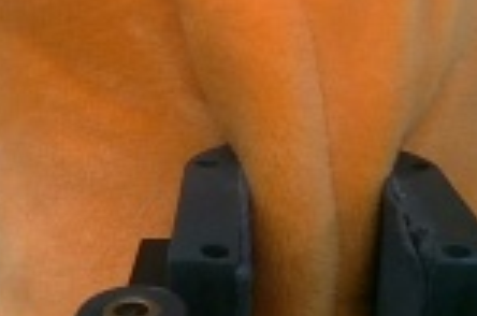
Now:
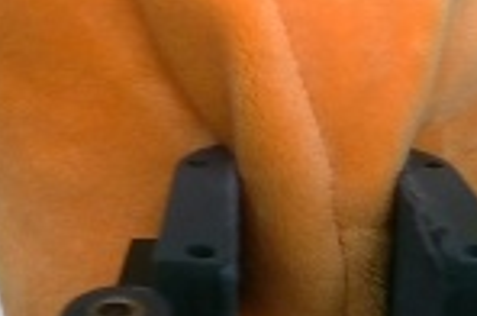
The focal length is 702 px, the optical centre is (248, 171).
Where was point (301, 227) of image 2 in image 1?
moved
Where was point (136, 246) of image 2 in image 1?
on the gripper
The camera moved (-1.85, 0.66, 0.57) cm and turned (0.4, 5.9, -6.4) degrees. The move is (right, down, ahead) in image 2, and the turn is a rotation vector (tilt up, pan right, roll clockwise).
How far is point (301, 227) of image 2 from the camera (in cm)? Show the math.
In image 1: it moved, so can't triangulate
Estimated depth ≈ 9.1 cm
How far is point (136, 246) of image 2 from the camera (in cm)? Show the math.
In image 1: it moves with the camera, so can't triangulate
Estimated depth ≈ 8.9 cm
